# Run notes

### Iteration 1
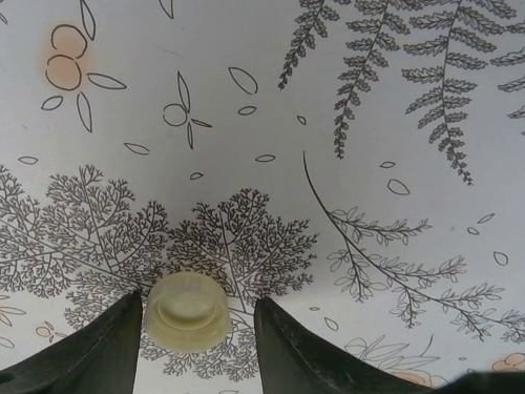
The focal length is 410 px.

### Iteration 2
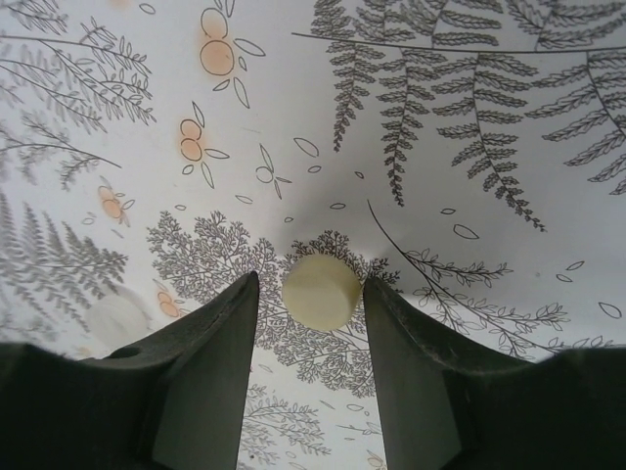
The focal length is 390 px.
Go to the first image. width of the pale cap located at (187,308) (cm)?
I'd say 3 cm.
